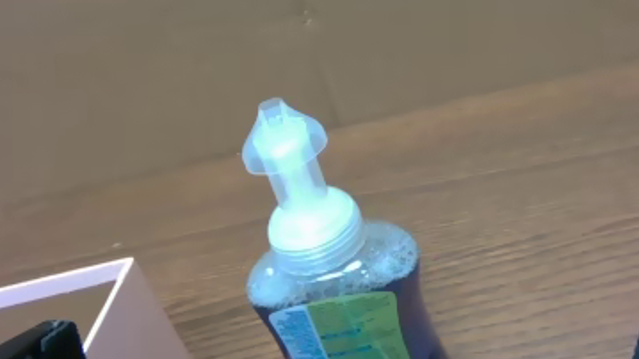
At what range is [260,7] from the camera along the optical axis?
584 mm

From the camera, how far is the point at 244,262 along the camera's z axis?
0.475m

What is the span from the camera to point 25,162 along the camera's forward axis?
71.1cm

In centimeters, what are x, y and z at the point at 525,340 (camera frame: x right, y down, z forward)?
(11.5, 8.9, 32.0)

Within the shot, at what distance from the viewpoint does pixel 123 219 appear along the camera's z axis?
61.0cm

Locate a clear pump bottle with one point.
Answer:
(339, 306)

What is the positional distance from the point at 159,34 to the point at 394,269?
45.2cm

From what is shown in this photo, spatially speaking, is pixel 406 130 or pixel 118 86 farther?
pixel 118 86

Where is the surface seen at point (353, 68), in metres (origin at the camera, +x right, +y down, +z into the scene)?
(0.036, -0.118, 0.605)

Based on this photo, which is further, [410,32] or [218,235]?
[410,32]

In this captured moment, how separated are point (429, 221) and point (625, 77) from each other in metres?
0.268

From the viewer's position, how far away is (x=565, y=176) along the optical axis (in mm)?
435

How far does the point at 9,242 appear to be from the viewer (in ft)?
2.133

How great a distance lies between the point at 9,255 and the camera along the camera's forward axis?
622mm

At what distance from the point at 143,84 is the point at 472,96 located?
0.359 meters

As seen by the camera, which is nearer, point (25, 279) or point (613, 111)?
point (613, 111)

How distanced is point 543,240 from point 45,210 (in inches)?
22.44

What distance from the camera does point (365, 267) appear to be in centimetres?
25.2
